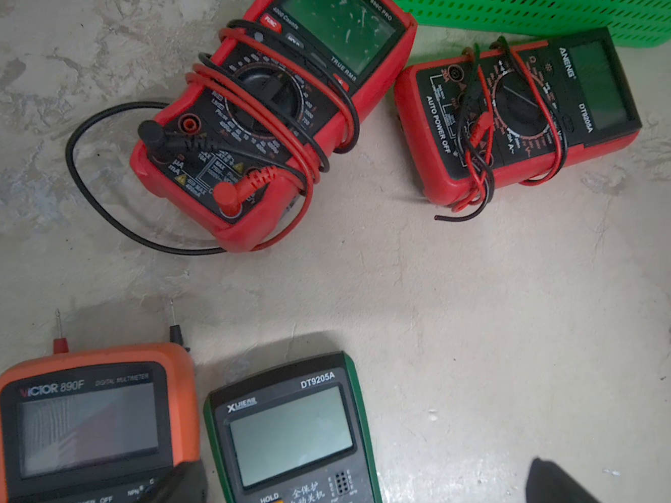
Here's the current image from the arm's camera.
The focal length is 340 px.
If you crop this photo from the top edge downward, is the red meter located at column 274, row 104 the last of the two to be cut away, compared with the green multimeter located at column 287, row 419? no
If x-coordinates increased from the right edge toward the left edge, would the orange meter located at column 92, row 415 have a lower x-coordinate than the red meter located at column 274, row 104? no
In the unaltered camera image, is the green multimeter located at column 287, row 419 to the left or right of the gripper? left
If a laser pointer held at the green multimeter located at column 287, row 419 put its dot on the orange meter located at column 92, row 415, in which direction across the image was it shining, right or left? left
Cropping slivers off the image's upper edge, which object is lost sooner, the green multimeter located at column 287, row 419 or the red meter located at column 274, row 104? the red meter
